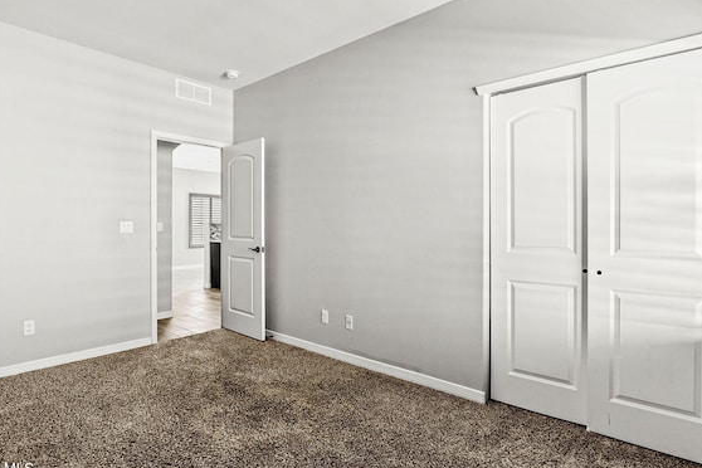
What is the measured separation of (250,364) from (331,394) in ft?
3.07

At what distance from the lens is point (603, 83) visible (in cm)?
233

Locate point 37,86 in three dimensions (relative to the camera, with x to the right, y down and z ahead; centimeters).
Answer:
(-252, -119, 337)

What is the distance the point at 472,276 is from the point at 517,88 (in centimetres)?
124

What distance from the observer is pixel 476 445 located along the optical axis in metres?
2.26

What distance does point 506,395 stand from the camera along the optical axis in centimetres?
278

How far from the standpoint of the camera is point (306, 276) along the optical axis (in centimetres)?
402

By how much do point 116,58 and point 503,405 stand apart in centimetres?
427

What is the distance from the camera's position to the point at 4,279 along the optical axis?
323cm

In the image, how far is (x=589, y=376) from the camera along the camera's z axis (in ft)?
7.93

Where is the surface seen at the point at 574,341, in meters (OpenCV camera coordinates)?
(1.30, 0.63, 2.50)

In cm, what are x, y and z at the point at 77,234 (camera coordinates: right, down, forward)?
(-235, 0, 363)

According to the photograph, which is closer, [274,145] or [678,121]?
[678,121]

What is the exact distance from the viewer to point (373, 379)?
10.6ft

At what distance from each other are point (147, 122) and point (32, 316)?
1947 mm

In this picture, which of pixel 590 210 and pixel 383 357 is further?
pixel 383 357

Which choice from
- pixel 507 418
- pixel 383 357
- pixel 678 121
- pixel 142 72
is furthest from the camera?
pixel 142 72

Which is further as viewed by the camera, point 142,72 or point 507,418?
point 142,72

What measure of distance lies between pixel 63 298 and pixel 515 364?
11.7 ft

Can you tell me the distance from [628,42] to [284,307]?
134 inches

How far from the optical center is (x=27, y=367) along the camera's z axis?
11.0 ft

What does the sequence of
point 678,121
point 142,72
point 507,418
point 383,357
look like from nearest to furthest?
point 678,121
point 507,418
point 383,357
point 142,72

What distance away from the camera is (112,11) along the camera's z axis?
3011 millimetres
